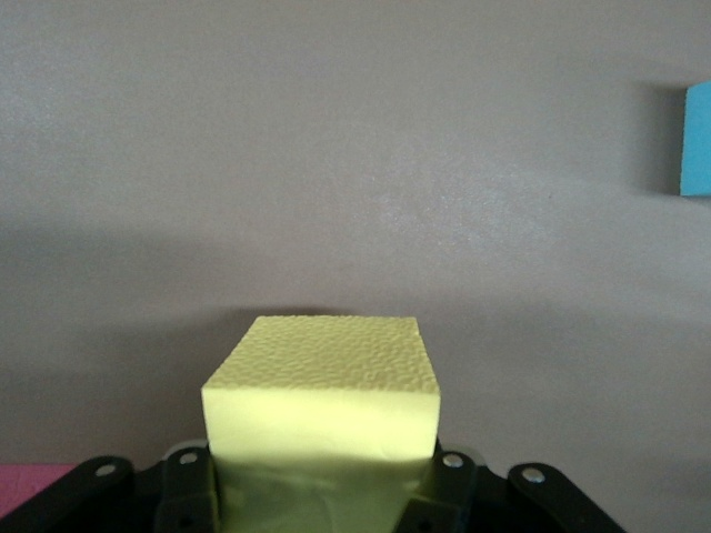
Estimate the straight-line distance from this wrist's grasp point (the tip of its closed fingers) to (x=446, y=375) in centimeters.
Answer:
7.8

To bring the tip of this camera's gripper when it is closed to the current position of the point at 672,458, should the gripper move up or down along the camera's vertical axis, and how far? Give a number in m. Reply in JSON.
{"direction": "down", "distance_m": 0.050}

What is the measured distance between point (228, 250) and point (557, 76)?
0.598 ft

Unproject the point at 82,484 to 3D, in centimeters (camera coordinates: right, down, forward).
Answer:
(-6.5, 5.0, 10.0)

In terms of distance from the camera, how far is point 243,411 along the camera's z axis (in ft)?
0.36

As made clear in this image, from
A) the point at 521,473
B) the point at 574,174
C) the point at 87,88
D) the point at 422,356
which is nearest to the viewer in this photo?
the point at 521,473

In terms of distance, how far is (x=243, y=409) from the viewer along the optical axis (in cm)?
11.0

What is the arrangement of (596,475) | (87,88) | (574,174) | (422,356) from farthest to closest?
(596,475)
(574,174)
(87,88)
(422,356)

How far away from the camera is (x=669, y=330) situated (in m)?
0.25

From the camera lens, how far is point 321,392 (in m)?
0.11

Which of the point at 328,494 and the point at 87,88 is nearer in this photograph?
the point at 328,494

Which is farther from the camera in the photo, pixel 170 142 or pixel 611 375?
pixel 611 375

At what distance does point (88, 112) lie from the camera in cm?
17.3

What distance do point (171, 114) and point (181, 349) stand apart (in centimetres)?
10.1

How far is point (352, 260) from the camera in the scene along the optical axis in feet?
0.67

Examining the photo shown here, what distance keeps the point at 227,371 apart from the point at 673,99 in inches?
10.38

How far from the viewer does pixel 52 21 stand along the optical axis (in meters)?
0.17

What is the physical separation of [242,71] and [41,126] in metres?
0.08

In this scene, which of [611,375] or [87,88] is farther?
[611,375]

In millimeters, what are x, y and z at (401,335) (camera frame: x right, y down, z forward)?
(14, 22, 146)

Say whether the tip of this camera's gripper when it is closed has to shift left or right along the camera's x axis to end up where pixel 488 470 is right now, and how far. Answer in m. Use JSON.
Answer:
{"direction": "right", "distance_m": 0.046}

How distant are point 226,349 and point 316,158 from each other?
0.10m

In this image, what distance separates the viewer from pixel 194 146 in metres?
0.18

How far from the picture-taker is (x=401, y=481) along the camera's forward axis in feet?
0.38

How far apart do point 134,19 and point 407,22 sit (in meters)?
0.12

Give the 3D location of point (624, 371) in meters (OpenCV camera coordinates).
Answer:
(0.151, 0.057, 0.242)

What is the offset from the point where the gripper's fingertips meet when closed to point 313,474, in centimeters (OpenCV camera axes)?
(-0.2, -0.8, -5.0)
